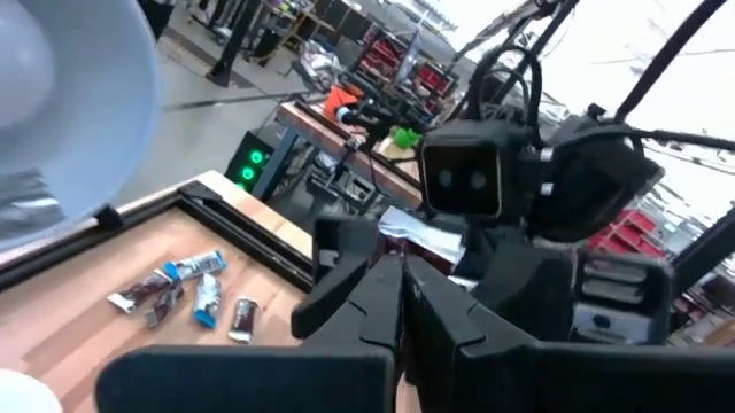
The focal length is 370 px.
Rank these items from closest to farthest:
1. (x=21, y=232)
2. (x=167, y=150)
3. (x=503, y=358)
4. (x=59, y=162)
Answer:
(x=503, y=358) → (x=21, y=232) → (x=59, y=162) → (x=167, y=150)

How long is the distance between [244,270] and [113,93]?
47.8 centimetres

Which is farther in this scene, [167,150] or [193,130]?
[193,130]

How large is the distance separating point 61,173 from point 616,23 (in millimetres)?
5415

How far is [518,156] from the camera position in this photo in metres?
0.194

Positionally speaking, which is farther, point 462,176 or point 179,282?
point 179,282

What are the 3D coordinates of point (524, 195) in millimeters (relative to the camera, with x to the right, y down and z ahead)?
(84, -8, 203)

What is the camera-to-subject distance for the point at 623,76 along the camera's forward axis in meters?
4.281

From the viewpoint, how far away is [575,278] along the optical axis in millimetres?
165

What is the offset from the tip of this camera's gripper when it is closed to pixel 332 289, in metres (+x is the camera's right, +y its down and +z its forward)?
(-0.026, 0.015, 0.050)

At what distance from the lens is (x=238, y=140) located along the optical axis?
335.7 centimetres

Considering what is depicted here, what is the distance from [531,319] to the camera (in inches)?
5.90

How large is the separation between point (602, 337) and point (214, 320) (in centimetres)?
47.0

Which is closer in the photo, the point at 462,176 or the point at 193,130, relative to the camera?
the point at 462,176

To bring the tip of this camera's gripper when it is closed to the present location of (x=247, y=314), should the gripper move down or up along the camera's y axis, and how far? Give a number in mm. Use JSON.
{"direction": "down", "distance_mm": 133}

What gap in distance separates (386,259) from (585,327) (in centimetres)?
11.6

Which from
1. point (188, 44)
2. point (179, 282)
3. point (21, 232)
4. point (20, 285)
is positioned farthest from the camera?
point (188, 44)

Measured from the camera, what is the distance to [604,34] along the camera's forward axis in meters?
4.252

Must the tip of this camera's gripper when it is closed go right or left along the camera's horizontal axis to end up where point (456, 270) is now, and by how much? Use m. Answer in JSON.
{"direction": "right", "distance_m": 0.035}

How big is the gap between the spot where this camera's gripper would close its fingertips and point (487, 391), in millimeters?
60

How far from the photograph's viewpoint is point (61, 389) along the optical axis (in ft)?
1.136

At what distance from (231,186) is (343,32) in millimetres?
4740

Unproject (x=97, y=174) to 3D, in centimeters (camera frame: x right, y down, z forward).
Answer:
(-13.5, -1.7, 18.2)

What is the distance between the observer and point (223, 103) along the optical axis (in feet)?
12.492

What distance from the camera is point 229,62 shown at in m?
4.182

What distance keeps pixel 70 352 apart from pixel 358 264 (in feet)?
1.236

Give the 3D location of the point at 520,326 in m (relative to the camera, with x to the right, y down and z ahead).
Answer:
(0.061, 0.047, 0.149)
